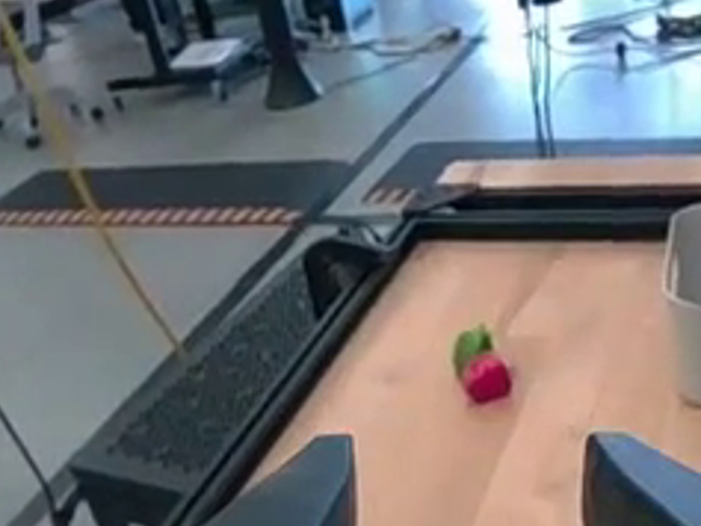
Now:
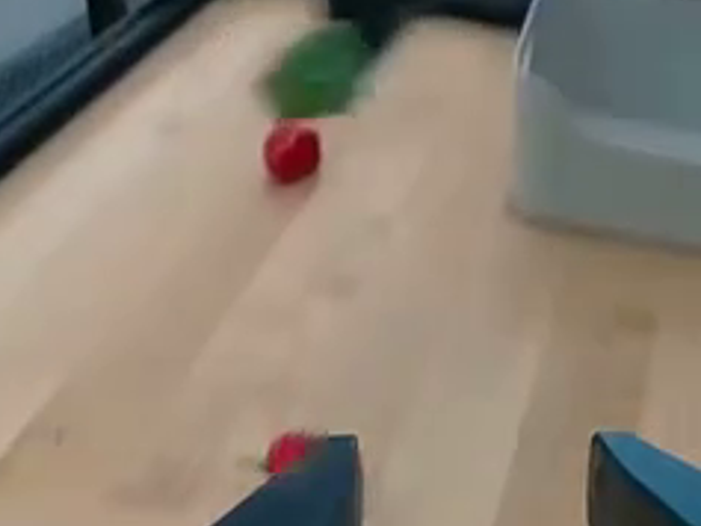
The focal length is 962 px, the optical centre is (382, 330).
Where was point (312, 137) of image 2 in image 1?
[509, 369]
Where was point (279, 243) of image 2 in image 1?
[502, 459]
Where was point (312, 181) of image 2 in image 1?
[515, 403]
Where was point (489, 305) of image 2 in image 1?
hidden
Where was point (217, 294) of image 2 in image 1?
[460, 510]
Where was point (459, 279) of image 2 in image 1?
hidden
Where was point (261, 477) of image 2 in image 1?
out of view
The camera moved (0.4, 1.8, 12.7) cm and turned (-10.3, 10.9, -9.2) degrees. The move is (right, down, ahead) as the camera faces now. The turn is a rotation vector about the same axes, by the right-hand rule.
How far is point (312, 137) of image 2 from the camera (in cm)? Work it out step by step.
Match in image 1: (509, 369)
Lens distortion: small
Without the rotation = (509, 369) rotated by (10.3, -10.9, 9.2) degrees = (332, 201)
Disparity in y = 201 - 137 = 64 px
Pixels from centre = 201 - 330 = -129 px
Depth = (focal length × move down - pixels from centre × move ahead) / disparity = (962 × 1.8 - (-129) × 12.7) / 64 = (1731.6 - (-1638.3)) / 64 = 3369.9 / 64 = 52.7 cm
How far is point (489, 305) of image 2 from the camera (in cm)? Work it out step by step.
Match in image 1: hidden, so can't triangulate
Depth by eye ≈ 45.2 cm
